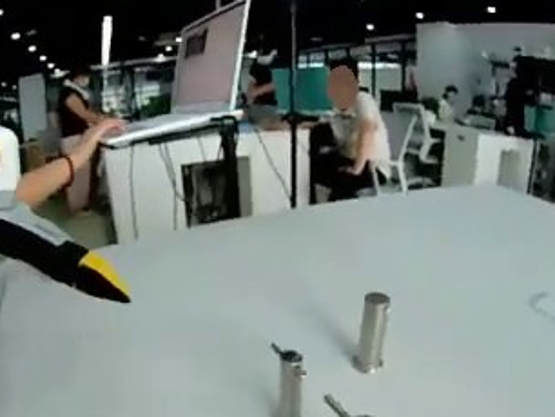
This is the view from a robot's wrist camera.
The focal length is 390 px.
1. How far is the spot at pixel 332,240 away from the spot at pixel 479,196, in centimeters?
About 51 cm.
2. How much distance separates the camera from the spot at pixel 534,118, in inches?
About 123 in.
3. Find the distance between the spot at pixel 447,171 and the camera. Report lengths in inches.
About 133 in.
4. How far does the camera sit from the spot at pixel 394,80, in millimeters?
About 5454 mm.
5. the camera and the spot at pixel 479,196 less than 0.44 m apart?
No.
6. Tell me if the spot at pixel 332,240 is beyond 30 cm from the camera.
Yes.
